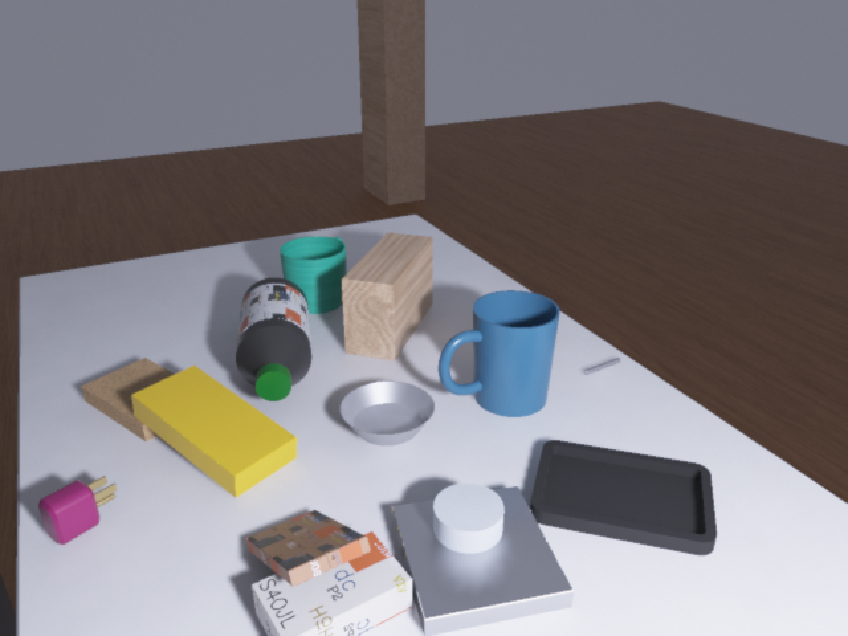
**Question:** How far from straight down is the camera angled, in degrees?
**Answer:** 63 deg.

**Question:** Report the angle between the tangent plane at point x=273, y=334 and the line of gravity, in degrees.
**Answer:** 56 deg.

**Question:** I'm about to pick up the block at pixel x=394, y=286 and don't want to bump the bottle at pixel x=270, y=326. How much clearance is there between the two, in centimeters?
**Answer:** 3.4 centimeters.

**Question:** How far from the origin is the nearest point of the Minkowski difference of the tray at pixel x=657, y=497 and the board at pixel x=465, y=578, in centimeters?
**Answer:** 0.4 centimeters.

